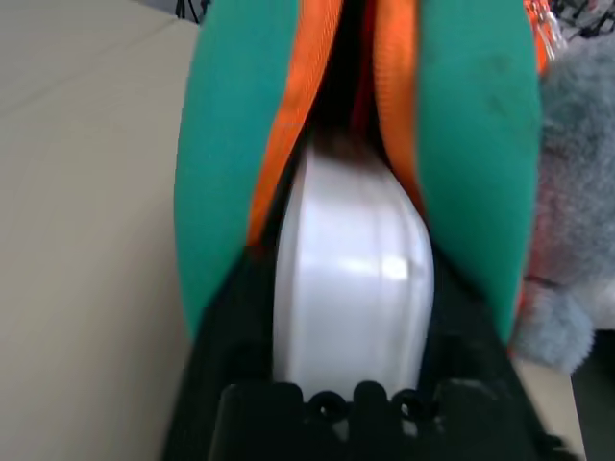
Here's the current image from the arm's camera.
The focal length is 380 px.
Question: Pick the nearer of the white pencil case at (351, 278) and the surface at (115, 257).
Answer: The white pencil case at (351, 278), it seems.

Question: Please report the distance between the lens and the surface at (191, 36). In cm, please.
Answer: Its depth is about 57.8 centimetres.

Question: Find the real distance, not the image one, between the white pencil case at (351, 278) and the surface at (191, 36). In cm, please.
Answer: About 62.2 centimetres.

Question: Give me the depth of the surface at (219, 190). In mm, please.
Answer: Its depth is about 95 millimetres.

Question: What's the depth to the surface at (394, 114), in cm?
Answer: About 8.5 centimetres from the camera.

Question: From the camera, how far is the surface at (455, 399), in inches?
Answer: The camera is 2.5 inches from the surface at (455, 399).

